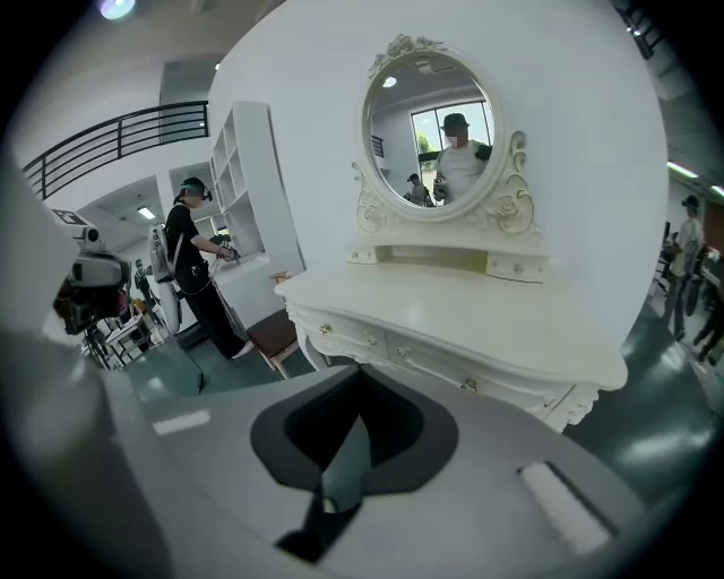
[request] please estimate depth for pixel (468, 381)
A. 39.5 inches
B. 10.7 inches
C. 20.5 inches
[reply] B
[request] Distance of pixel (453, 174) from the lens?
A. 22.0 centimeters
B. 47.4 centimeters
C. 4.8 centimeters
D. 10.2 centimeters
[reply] B
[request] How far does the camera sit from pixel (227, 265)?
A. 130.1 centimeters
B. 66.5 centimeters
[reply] A
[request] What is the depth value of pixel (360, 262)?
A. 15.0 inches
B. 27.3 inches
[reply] B
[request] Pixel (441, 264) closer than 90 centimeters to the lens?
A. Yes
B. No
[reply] A
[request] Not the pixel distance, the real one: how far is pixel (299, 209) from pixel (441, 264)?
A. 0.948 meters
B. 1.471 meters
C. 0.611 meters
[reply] A
